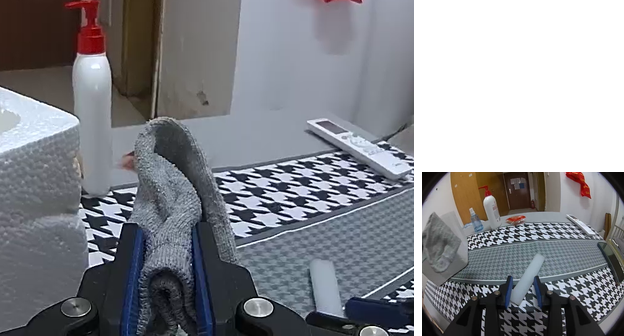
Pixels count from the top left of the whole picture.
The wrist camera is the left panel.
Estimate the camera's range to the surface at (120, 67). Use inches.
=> 115.6
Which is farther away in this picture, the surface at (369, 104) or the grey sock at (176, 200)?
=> surface at (369, 104)
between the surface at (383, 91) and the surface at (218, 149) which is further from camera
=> surface at (383, 91)
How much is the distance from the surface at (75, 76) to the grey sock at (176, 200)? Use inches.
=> 10.3
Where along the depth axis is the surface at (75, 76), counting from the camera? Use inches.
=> 13.3
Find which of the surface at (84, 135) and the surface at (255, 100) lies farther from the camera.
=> surface at (255, 100)
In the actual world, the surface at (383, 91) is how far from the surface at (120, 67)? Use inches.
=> 78.8
